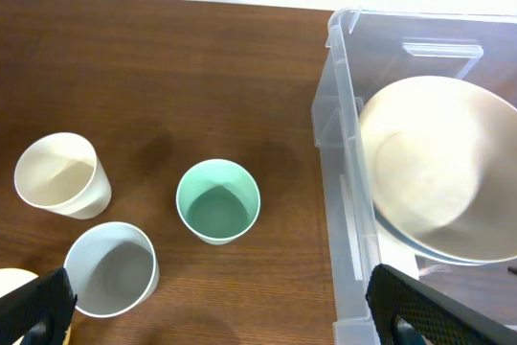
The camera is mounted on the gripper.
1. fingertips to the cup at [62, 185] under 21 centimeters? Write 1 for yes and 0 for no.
0
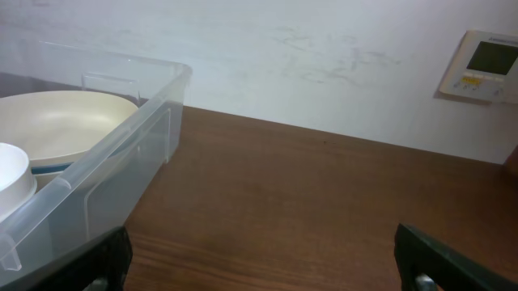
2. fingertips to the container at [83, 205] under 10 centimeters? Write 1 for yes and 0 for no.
0
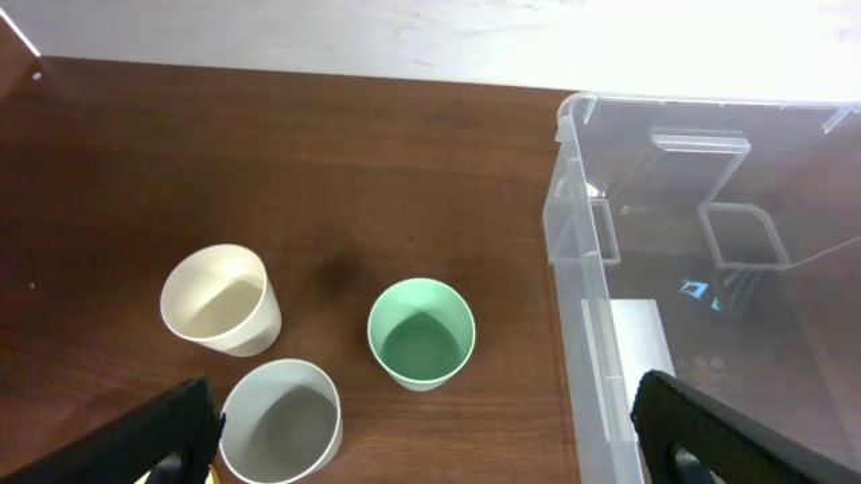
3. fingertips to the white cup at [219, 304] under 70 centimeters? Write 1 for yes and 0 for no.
1
